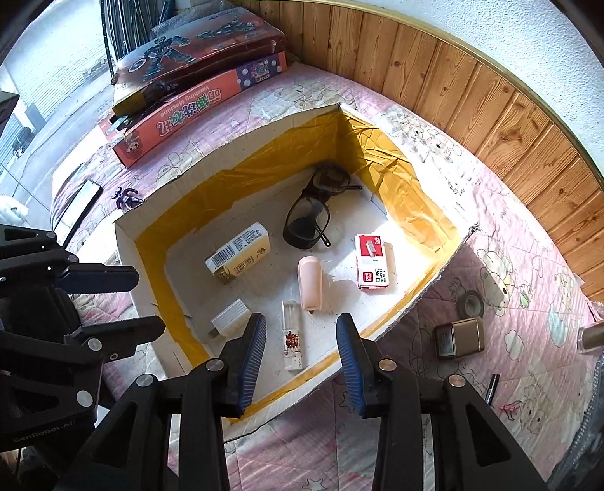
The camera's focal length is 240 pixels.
How much deeper does the surface at <504, 237> sit in the image than the white charger at <230, 317>, in meters? Answer in JSON.
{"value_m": 0.092}
What depth does the camera see the white cardboard box at <126, 243> at, in meters? Answer in JSON.
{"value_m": 0.194}
Can you tell how far the tape roll at <471, 303> is from the camera, in meters? Answer in JSON.
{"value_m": 0.273}
How far from the camera would you say the yellowish barcode pack at <238, 255> is, in meters? Answer in JSON.
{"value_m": 0.248}
farther from camera: the pink stapler at <310, 282> or the surface at <304, 60>? Answer in JSON.
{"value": "surface at <304, 60>"}
the red staple box at <372, 262> further than 0.13 m from cam
Answer in JSON.
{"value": true}
closest to cam between the gold lighter at <460, 338> and the surface at <348, 199>? Answer in JSON.
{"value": "gold lighter at <460, 338>"}
